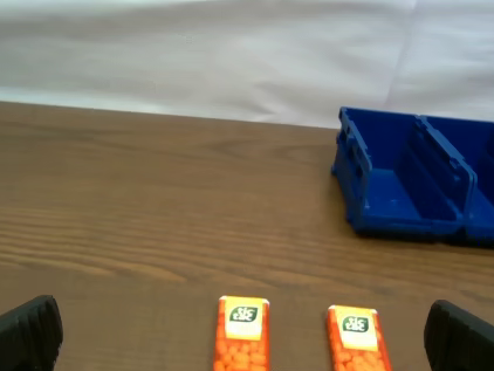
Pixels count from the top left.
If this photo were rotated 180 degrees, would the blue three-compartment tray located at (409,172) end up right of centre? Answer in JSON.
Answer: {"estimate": "no"}
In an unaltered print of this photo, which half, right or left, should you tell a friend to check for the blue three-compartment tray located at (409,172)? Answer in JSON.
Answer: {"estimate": "right"}
